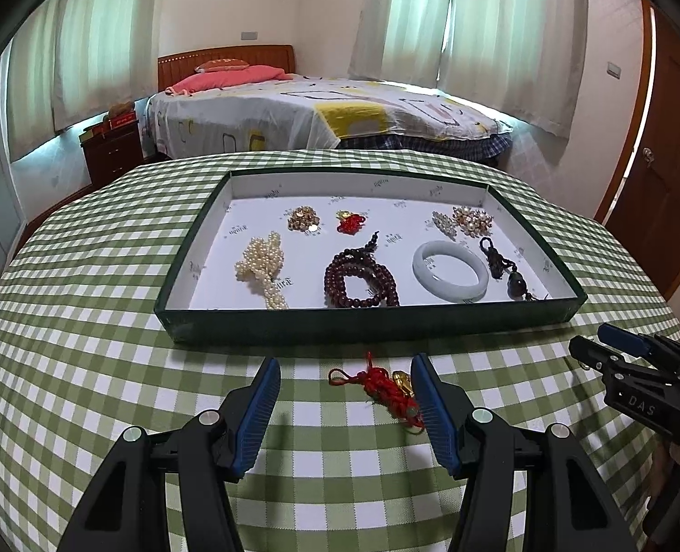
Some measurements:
### Given 4 cm, is the surface at [446, 392] nearer the camera than that? True or false?
False.

### Of the surface at [180, 220] and the surface at [441, 74], which sits deeper in the scene?
The surface at [441, 74].

### Given the surface at [208, 445] and the surface at [254, 476], return the one closer to the camera.
The surface at [208, 445].

### Would you say the surface at [428, 348] lies more than 10 cm from where the camera is? True or false?
True.

### Using depth, how far is the surface at [441, 74] from the surface at [254, 476]?
209.6 cm.

### Distance between the surface at [180, 220] and the surface at [444, 321] please
28.5 cm.

### I'd like the distance from the camera to the surface at [444, 321].
16.6 cm.

